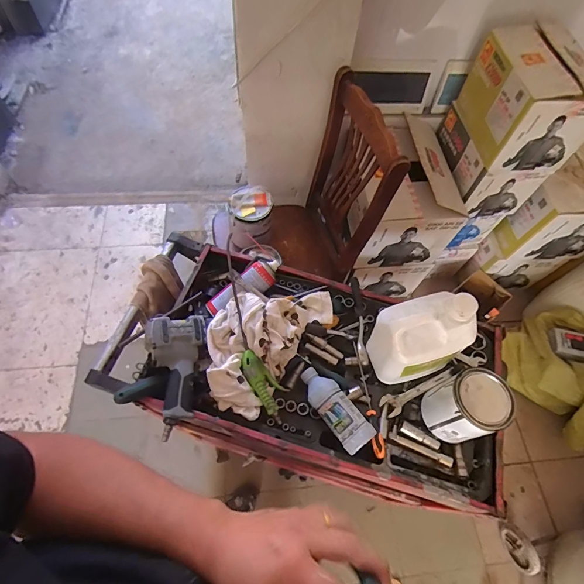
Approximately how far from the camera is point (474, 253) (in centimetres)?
163.1

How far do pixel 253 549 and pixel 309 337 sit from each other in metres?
0.485

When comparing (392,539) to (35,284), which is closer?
(392,539)

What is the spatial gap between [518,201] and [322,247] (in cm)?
72.8

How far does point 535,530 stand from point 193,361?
1.466 metres

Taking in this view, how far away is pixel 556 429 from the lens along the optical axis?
1.480 metres

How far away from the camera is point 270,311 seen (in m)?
0.672

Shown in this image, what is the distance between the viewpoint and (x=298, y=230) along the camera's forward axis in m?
1.404

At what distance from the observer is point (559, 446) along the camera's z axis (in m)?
1.445

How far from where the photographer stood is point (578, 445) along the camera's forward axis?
128.5 centimetres

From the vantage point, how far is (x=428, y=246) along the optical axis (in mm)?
1339

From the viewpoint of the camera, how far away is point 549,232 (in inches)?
51.96

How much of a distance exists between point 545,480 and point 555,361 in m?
0.487

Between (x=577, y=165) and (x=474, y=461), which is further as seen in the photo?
(x=577, y=165)

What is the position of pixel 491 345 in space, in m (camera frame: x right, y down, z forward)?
(0.441, 0.118, 0.783)

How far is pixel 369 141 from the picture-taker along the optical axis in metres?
0.996

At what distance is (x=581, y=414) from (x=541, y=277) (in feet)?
2.163

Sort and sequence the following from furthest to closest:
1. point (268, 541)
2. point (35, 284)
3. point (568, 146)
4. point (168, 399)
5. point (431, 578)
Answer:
point (35, 284), point (431, 578), point (568, 146), point (168, 399), point (268, 541)

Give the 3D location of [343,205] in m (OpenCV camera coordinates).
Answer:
(0.169, -0.288, 1.173)

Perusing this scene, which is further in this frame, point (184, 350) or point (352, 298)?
point (352, 298)

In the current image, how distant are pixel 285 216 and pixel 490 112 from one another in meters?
0.772

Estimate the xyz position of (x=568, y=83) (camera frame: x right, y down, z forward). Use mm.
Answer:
(711, -536, 911)

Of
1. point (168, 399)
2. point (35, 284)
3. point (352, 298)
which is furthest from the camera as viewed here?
point (35, 284)
